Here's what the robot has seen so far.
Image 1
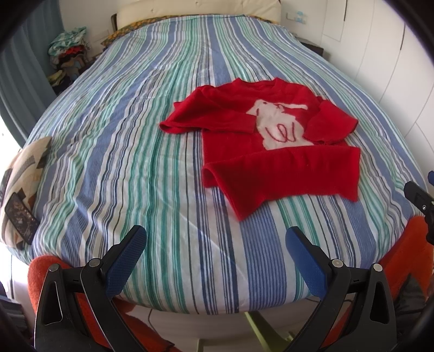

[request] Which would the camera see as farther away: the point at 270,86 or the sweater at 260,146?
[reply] I'd go with the point at 270,86.
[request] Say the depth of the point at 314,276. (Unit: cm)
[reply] Its depth is about 6.5cm.
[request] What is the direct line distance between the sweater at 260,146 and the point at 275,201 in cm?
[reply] It comes to 11.3cm.
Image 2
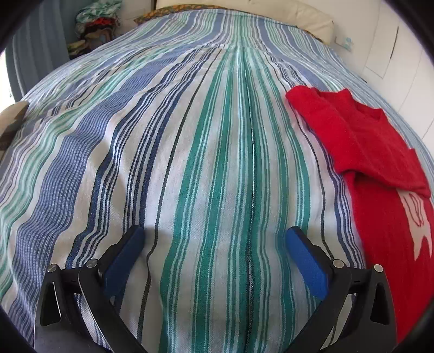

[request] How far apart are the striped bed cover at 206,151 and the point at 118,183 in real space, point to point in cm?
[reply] It's about 6.3cm.
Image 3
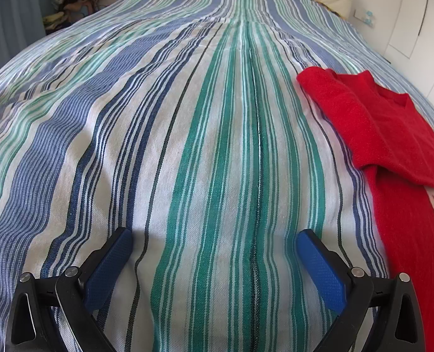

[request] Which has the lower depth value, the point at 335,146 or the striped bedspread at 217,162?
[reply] That's the striped bedspread at 217,162.
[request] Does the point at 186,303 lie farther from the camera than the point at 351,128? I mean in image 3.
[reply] no
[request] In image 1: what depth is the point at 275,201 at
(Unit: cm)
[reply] The camera is 24.5cm from the point at 275,201.
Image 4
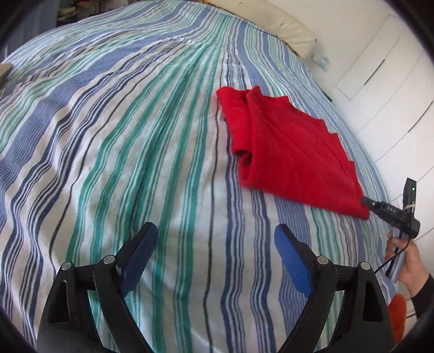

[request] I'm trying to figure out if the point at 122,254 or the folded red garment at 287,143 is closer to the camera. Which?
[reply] The nearer one is the point at 122,254.
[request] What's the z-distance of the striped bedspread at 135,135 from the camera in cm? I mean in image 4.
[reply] About 14.4cm from the camera.
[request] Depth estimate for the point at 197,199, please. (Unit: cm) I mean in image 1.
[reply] Looks like 25.5cm.
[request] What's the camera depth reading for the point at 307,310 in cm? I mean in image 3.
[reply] It's 6.9cm away.
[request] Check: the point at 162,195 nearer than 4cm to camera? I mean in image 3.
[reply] no
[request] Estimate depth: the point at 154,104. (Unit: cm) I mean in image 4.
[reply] Close to 17.7cm.
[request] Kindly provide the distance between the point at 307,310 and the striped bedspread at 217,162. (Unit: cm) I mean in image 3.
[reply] Close to 9.2cm.
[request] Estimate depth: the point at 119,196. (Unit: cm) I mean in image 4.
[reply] Close to 11.2cm.
